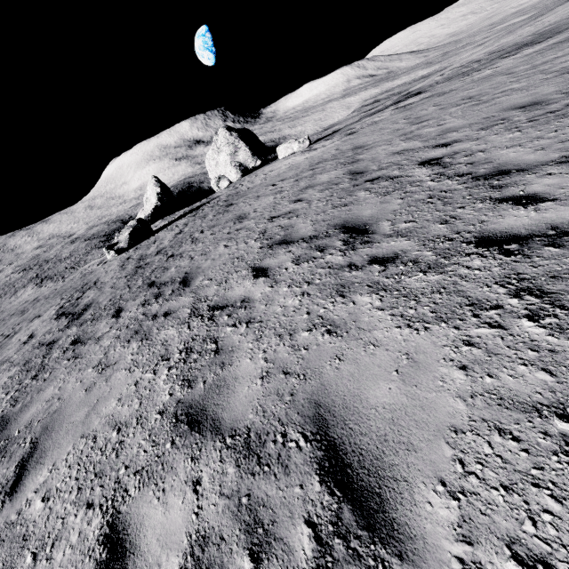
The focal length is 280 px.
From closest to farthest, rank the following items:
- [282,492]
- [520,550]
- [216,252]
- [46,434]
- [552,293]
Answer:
[520,550] → [282,492] → [552,293] → [46,434] → [216,252]

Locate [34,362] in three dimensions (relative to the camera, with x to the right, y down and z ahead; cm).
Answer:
(-580, 180, 659)

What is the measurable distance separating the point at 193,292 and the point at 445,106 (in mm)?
11612

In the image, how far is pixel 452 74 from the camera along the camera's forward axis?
18797mm

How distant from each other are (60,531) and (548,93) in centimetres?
1170

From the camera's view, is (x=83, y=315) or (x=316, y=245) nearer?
(x=316, y=245)

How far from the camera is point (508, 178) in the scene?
4.46m

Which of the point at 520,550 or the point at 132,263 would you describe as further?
the point at 132,263

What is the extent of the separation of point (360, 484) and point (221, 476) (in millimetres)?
1152

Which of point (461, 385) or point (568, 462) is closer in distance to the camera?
point (568, 462)

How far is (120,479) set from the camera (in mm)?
2770

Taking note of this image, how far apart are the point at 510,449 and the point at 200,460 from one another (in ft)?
7.78

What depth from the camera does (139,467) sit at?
9.17 feet

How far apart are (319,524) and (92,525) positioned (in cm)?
210

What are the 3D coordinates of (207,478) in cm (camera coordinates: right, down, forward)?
(-65, 164, 240)

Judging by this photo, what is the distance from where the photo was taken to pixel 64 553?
2.40 metres

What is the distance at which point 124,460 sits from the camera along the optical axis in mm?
2951

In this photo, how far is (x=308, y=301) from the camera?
3.96 metres

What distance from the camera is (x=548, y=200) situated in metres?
3.60

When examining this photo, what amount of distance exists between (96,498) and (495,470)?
3346mm

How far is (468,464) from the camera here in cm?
177

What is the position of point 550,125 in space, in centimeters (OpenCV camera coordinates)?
(502, -299, 536)

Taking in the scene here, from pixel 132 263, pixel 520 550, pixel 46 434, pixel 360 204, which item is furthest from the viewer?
pixel 132 263
